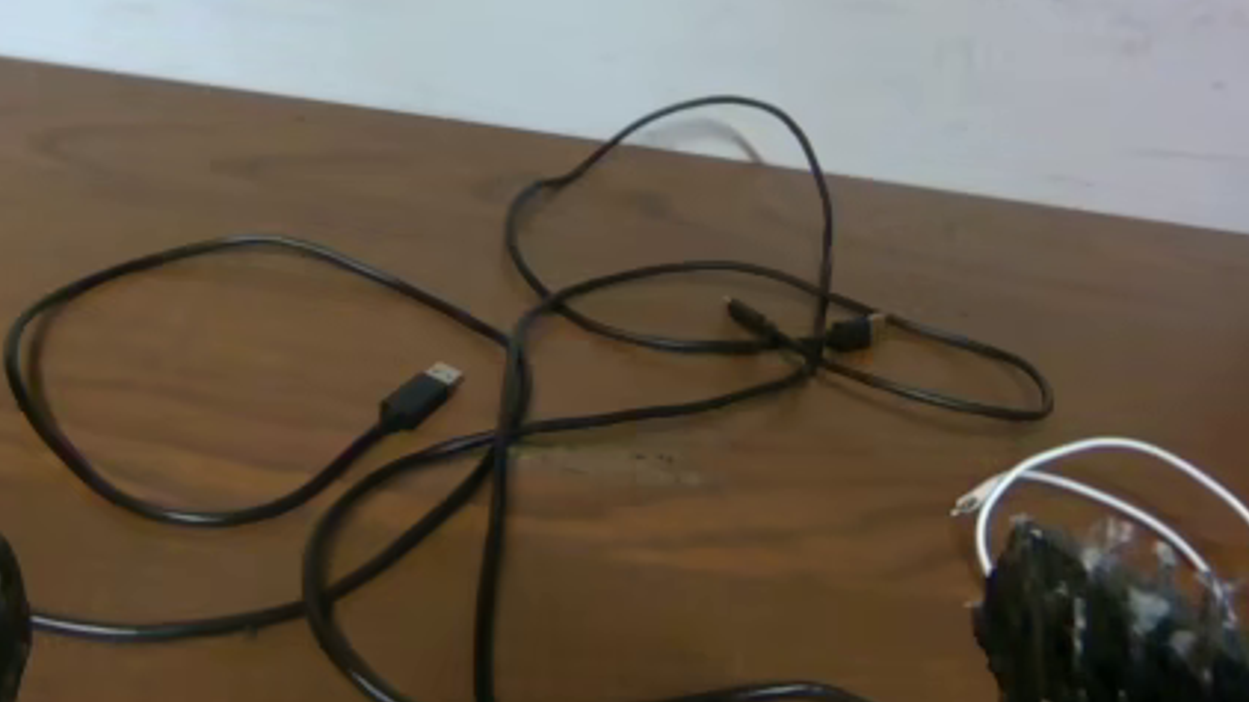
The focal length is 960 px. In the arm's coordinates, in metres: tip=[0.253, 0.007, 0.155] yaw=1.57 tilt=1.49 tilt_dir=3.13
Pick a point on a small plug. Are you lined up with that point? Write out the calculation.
Small plug: pixel (424, 389)
Going straight down, the gripper lands: below the image
Offset right in the image ≈ -0.010 m
Offset up in the image ≈ 0.238 m
Image right, in the arm's axes = (cos(yaw), sin(yaw)) = (cos(1.57), sin(1.57)) = (0.001, 1.000)
Image up, in the arm's axes = (-sin(yaw), cos(yaw)) = (-1.000, 0.001)
Move = offset right × image right + offset up × image up = -0.010 × (0.001, 1.000) + 0.238 × (-1.000, 0.001) = (-0.238, -0.010) m
Target = tip + move = (0.253, 0.007) + (-0.238, -0.010) = (0.015, -0.003) m
Length of the move = √((-0.238)² + (-0.010)²) = 0.238 m
Lined up (within 0.02 m)? 0.238 ≥ 0.02, so no
